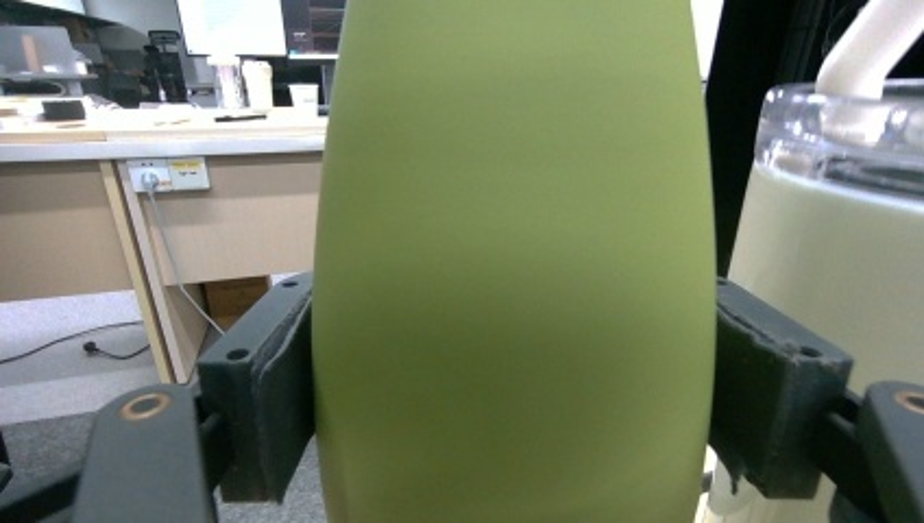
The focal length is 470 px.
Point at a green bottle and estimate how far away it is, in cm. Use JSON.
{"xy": [513, 271], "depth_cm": 6.1}
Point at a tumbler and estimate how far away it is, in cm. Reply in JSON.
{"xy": [829, 251], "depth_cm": 10.0}
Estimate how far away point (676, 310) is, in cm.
6.2
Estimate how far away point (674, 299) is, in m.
0.062
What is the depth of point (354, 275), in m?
0.063
